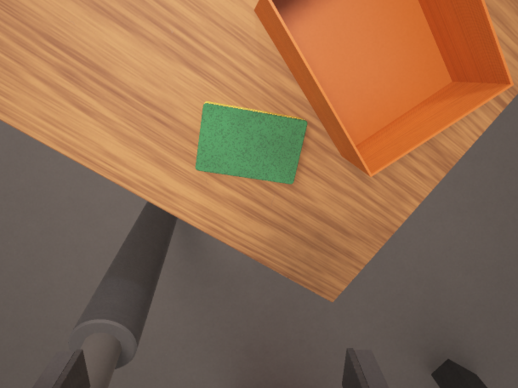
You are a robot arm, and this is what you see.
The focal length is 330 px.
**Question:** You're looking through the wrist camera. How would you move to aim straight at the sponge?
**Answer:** Right: 1.6 centimeters / up: 3.3 centimeters

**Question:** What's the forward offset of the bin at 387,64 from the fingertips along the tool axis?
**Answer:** Approximately 28.8 centimeters

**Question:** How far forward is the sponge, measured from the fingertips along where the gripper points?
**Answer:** Approximately 25.8 centimeters

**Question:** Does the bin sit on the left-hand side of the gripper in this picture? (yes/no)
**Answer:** No

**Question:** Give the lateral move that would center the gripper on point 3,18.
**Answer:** Left: 22.2 centimeters

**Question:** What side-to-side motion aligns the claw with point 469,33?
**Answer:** Right: 21.7 centimeters

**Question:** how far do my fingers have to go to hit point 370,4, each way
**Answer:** Right: 13.9 centimeters / up: 16.9 centimeters / forward: 28.6 centimeters

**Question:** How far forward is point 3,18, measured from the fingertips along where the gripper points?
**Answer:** Approximately 26.7 centimeters

